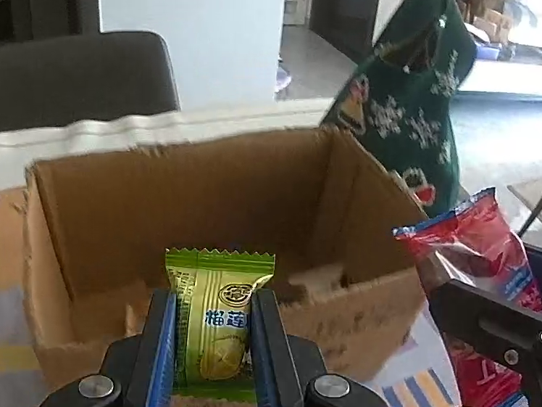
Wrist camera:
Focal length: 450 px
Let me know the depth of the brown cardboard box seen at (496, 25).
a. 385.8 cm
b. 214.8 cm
b

